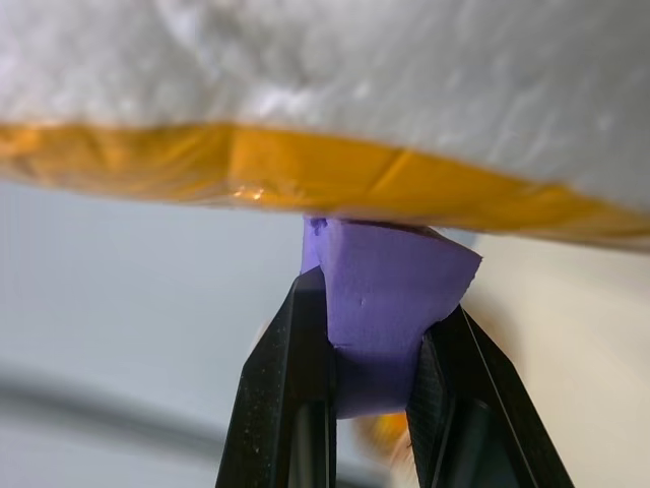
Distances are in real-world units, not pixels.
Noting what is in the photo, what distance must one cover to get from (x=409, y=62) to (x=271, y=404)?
4.8 cm

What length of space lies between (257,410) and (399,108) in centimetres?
4.5

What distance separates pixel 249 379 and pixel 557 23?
0.193 feet

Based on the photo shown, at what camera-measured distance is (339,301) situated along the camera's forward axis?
0.210 ft

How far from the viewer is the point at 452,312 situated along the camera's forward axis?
0.073 meters

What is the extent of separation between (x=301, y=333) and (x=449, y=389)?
0.081ft

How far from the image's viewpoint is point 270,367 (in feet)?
0.200

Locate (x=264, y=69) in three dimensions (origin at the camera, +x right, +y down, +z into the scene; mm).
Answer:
(-7, -20, 45)

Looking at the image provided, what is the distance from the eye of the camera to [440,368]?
0.064 meters

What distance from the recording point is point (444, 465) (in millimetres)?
68

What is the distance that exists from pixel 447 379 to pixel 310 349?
0.022 m

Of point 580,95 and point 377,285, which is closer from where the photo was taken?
point 580,95

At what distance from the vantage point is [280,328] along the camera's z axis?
2.66 inches

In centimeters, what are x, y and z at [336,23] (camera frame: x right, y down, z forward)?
(0.1, -2.4, 4.2)

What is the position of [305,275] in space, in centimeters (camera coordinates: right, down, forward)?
(-0.4, 0.6, 7.9)

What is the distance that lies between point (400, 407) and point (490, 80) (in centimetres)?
6.3

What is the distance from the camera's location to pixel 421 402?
0.072m

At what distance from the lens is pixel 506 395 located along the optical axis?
0.202 ft

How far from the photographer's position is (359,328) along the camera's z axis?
67mm

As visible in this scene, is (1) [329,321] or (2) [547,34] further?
(1) [329,321]

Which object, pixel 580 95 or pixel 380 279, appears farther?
pixel 380 279
